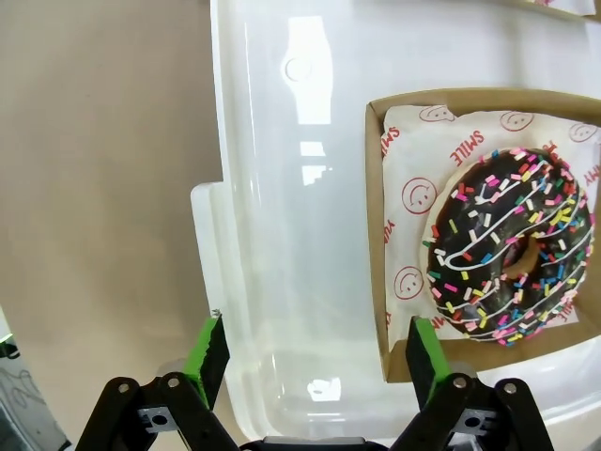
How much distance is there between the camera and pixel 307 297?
0.585 ft

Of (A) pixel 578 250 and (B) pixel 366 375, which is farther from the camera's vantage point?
(B) pixel 366 375

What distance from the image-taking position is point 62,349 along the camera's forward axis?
226 millimetres

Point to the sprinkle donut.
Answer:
(512, 244)

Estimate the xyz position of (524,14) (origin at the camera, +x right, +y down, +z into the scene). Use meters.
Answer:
(0.115, -0.112, 0.121)

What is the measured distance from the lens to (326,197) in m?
0.16

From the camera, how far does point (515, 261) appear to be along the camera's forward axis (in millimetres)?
141

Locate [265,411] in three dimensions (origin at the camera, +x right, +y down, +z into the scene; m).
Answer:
(-0.022, 0.109, 0.188)

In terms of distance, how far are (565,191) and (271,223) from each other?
14.1 centimetres

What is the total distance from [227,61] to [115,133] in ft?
0.27

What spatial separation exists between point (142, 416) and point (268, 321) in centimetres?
9.9

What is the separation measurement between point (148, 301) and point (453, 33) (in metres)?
0.23

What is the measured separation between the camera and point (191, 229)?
0.18 m

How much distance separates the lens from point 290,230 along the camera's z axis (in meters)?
0.17

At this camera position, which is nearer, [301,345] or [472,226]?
[472,226]

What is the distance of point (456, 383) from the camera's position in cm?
9.3

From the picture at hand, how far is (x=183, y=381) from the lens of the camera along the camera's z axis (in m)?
0.10
